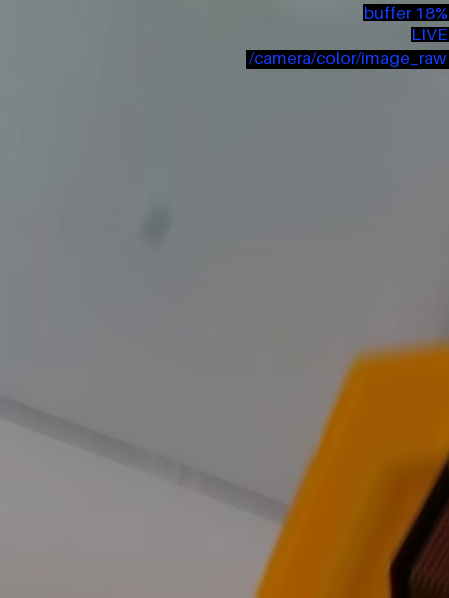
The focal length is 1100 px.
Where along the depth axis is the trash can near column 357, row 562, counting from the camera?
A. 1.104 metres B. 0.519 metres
B.
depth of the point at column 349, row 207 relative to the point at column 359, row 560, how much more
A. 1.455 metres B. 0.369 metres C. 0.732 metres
B.
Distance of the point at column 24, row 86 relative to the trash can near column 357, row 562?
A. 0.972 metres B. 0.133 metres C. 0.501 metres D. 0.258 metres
C.
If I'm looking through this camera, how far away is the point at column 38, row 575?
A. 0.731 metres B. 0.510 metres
A.
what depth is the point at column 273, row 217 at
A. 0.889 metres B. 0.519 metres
A.
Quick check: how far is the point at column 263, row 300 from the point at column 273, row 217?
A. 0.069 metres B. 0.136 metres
A.
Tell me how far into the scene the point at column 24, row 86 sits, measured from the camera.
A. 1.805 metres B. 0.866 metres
B.
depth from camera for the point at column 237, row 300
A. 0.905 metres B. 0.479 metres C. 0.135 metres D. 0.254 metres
A.
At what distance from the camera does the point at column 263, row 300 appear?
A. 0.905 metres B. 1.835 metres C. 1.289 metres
A.
